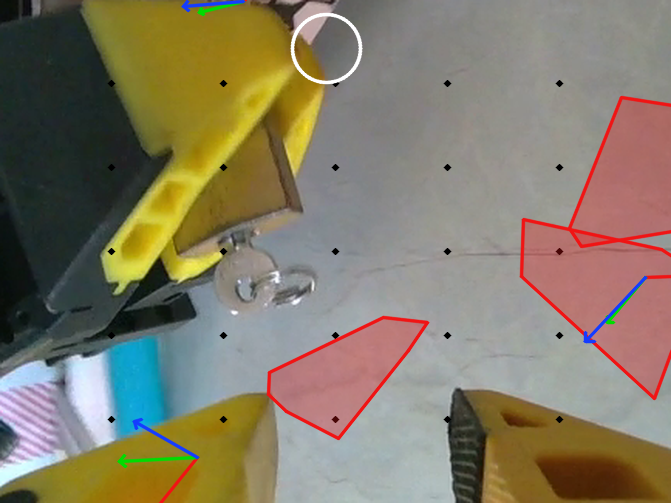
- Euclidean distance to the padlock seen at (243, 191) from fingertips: 0.057 metres.
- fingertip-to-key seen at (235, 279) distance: 0.051 metres.
